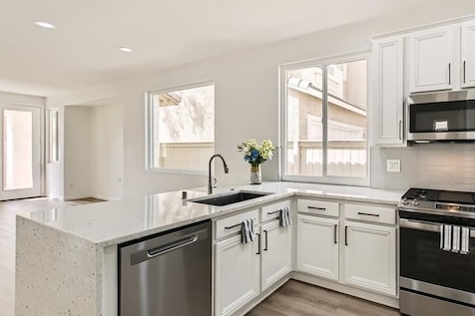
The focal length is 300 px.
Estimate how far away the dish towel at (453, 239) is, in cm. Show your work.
Opposite edges: (439, 239), (469, 239)
Actual span ≈ 21.3 cm
Apparent span = 469 - 439 = 30 px
Distance = focal length × actual span / apparent span = 300 × 21.3 / 30 = 213.0 cm
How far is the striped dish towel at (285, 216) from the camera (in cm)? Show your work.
Opposite edges: (283, 207), (285, 227)
Actual span ≈ 18.3 cm
Apparent span = √((285 - 283)² + (227 - 207)²) = 20 px
Distance = focal length × actual span / apparent span = 300 × 18.3 / 20 = 274.5 cm
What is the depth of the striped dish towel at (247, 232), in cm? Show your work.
Opposite edges: (247, 219), (249, 242)
Actual span ≈ 17.3 cm
Apparent span = √((249 - 247)² + (242 - 219)²) = 23 px
Distance = focal length × actual span / apparent span = 300 × 17.3 / 23 = 225.7 cm
